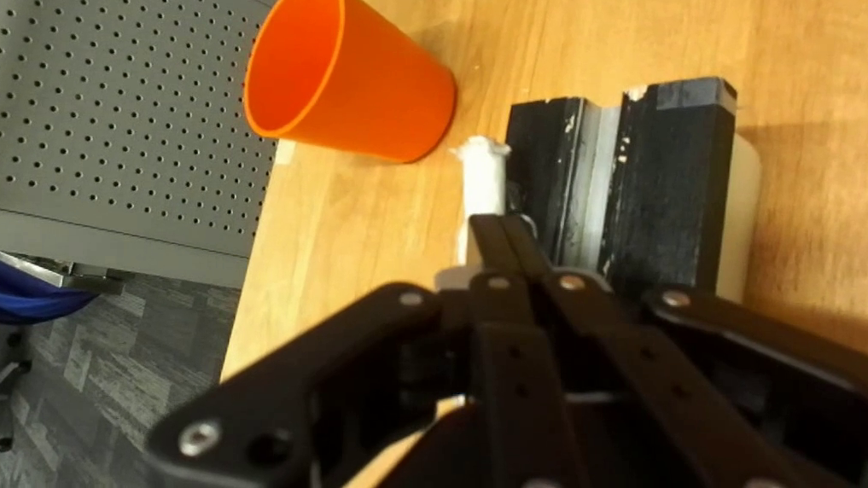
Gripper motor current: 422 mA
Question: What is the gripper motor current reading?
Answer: 422 mA

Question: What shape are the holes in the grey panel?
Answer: Round

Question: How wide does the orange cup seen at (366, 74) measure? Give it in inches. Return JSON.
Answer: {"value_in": 2.7}

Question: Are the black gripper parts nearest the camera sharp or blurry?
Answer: Somewhat blurry

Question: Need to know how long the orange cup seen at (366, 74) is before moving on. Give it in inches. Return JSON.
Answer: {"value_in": 4.1}

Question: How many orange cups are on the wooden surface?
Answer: There is one orange cup.

